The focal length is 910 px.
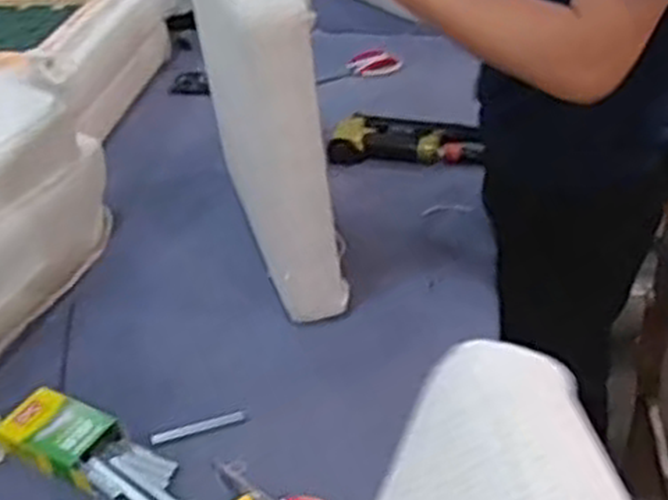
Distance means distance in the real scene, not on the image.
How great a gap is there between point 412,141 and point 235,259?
1.283ft

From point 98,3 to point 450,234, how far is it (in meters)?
0.759

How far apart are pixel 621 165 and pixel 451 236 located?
26.9 centimetres

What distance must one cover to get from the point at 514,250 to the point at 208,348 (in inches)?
17.03

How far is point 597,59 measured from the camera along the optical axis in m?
0.887

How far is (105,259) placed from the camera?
1264 millimetres

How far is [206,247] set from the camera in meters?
1.250

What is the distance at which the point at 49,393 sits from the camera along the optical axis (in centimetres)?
102.2

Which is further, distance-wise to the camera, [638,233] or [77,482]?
[638,233]

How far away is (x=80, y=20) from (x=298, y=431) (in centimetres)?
89.4

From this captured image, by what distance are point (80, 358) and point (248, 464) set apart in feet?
0.909

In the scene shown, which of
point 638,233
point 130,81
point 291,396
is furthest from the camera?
point 130,81

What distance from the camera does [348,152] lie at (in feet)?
4.688

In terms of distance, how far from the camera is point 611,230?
1162 mm

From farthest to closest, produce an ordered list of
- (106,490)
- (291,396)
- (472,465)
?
(291,396)
(106,490)
(472,465)

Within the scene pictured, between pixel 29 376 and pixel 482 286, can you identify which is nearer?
pixel 29 376

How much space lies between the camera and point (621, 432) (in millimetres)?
1598

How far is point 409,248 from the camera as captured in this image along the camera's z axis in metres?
1.270

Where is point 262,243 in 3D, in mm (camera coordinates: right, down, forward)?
(-94, -9, 1194)

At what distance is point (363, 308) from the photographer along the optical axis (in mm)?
1156

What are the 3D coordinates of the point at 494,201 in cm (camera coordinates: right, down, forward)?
(21.7, -6.6, 121.7)

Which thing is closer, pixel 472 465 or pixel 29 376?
pixel 472 465

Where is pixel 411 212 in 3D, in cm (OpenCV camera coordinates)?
(11.4, -5.6, 134.0)
